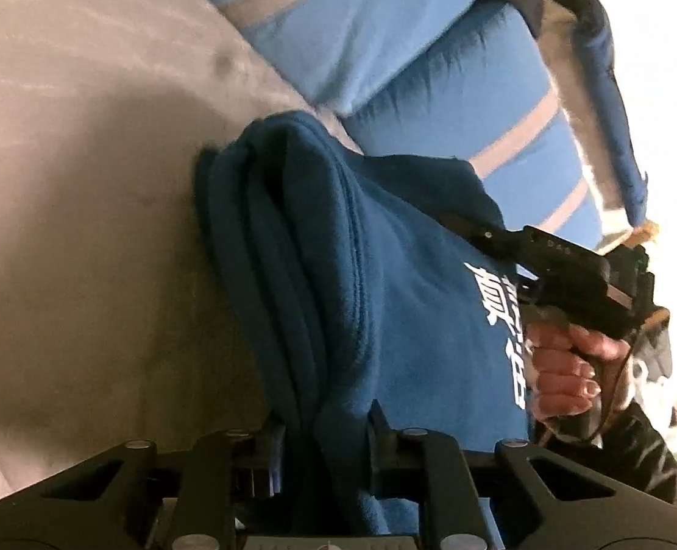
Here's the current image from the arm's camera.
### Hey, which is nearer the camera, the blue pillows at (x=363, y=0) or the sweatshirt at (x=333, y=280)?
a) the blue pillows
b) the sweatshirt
b)

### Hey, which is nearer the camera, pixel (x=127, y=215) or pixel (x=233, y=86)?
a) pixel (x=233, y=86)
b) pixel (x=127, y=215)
b)

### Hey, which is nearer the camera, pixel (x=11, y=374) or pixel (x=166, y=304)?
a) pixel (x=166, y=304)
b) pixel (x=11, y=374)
b)

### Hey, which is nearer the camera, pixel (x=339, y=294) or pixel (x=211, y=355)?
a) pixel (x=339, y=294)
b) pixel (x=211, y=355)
a)

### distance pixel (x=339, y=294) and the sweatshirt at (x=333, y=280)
0.005 m

